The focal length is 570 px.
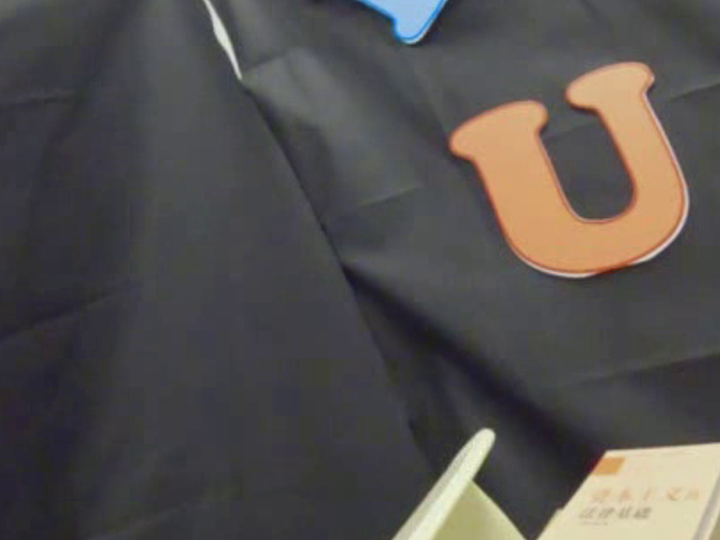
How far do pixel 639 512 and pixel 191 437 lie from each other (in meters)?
0.627

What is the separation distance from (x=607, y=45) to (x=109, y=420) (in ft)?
3.163

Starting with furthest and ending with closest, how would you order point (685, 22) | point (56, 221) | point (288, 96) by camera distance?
point (288, 96)
point (56, 221)
point (685, 22)

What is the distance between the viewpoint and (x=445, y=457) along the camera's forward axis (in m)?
0.973

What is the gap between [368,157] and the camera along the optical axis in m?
0.988

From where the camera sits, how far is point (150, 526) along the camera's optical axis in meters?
0.723

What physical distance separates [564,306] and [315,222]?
458 mm

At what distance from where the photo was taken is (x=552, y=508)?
88.2cm

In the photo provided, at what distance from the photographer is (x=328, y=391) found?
2.994 feet

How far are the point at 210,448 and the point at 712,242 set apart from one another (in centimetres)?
80.7

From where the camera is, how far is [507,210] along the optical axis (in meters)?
0.873

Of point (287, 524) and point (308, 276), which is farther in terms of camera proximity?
point (308, 276)

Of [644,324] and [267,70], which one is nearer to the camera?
[644,324]

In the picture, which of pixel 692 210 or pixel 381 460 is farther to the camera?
pixel 381 460

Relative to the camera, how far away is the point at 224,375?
84.3cm

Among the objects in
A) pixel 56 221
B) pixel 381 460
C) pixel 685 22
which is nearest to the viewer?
pixel 685 22

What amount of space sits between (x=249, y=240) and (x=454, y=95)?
17.12 inches

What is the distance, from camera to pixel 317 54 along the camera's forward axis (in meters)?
1.023

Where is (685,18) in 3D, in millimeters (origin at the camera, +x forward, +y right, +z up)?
(633, 458, 441)

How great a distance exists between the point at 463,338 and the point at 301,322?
26.6 cm

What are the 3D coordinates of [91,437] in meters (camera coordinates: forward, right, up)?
(0.726, -0.387, -0.264)

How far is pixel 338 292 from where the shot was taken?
981 mm

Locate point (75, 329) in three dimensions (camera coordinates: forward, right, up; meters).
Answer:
(0.756, -0.411, -0.085)
